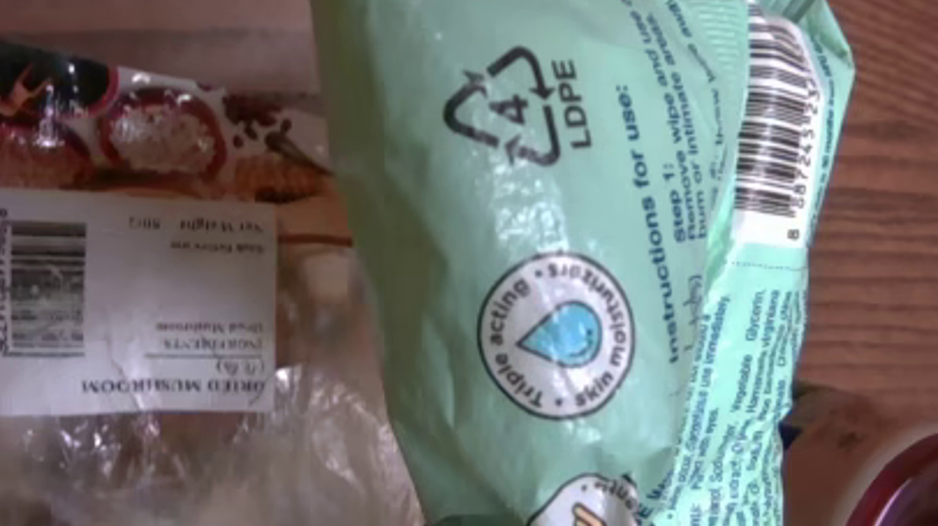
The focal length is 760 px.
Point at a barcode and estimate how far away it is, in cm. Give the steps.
Location: (47, 253)
Edges: (47, 223), (47, 355)
Span in the image = 355 - 223 = 132 px
Real span ≈ 2.4 cm
Distance = focal length × real span / span in the image = 760 × 2.4 / 132 = 13.8 cm
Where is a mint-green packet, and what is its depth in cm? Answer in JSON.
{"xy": [587, 105], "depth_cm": 6.8}
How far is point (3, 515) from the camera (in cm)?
13.9
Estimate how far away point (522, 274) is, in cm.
6.5
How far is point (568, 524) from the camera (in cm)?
6.4
